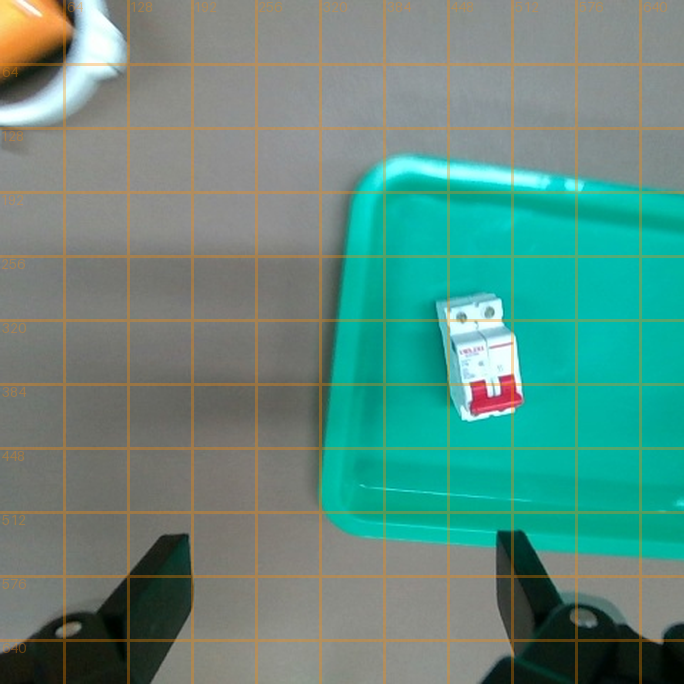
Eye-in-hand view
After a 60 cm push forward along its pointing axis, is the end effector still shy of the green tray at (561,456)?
no
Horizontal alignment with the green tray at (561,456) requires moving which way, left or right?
right
